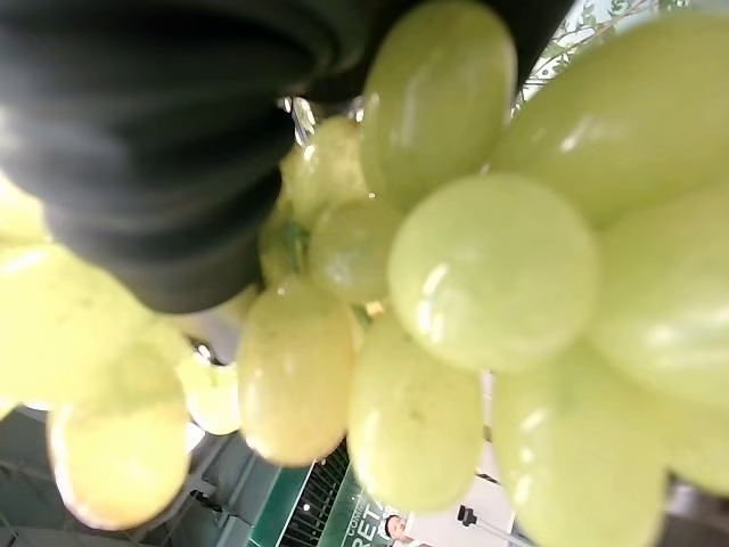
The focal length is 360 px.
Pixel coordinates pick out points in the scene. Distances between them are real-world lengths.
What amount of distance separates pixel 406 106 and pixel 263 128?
2.6 cm

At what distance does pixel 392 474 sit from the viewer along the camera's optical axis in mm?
71

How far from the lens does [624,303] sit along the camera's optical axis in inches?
2.34

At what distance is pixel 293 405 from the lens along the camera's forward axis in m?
0.08

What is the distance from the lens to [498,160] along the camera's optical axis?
0.07m

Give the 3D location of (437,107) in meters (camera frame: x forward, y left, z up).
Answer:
(0.065, -0.016, 0.033)

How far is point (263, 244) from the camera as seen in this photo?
0.286 ft

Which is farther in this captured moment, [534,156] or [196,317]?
[196,317]

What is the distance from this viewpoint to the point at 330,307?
0.08 m

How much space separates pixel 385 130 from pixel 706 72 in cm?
4.5

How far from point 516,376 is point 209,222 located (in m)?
0.06

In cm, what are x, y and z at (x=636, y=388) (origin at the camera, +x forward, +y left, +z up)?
(6.4, -5.1, -1.7)

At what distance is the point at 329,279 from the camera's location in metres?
0.08

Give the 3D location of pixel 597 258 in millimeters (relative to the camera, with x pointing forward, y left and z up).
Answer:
(61, -42, 5)

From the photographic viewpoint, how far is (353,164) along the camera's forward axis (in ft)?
0.28

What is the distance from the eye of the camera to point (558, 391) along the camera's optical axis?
70mm

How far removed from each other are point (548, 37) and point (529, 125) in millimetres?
17

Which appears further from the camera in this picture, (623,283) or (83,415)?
(83,415)

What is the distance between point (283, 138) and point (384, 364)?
4.7cm
